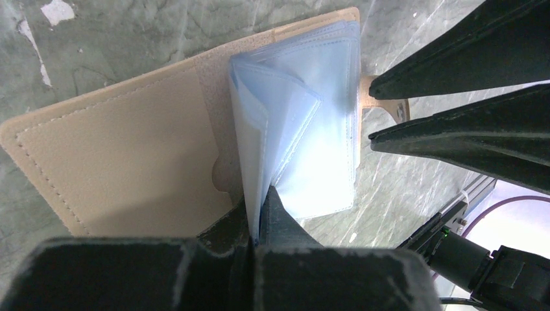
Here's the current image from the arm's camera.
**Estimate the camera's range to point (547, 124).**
7.4 cm.

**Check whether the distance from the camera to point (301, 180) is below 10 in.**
Yes.

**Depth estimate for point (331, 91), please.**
13.6 cm.

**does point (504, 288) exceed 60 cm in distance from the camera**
No.

